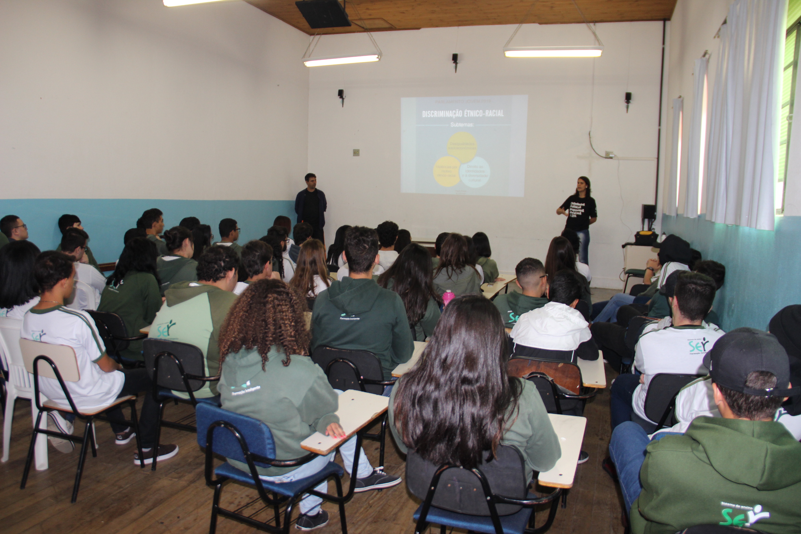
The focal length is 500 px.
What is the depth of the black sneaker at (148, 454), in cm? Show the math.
Opposite edges: (133, 460), (179, 449)
True size across the view ≈ 25.3 cm
Size in the image = √((179 - 133)² + (460 - 449)²) = 47 px
Depth = focal length · true size / size in the image = 500 · 25.3 / 47 = 269.1 cm
